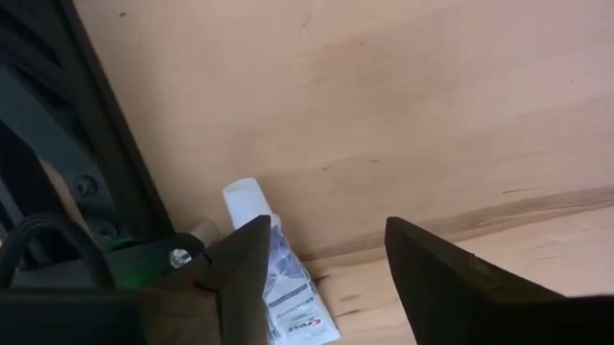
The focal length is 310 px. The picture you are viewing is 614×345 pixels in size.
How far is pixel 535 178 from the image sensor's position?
132 mm

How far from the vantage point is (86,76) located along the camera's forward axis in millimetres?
121

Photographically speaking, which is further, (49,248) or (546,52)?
(49,248)

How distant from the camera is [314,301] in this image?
0.495ft

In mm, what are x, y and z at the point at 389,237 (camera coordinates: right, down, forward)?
(29, 20, 103)

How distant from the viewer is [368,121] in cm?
13.1

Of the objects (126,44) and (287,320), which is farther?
(287,320)

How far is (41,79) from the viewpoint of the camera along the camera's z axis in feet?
0.377

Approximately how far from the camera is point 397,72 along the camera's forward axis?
12.4cm

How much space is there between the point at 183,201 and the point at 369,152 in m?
0.092

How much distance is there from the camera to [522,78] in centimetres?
12.0

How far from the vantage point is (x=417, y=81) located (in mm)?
125

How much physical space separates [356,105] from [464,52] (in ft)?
0.150

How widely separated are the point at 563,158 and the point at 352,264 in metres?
0.102

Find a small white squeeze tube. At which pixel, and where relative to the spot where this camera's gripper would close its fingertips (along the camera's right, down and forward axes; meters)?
[283, 287], offset (-0.020, 0.033, 0.034)

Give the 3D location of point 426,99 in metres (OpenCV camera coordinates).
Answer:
(0.050, -0.031, 0.126)

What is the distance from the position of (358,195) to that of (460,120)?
0.175ft
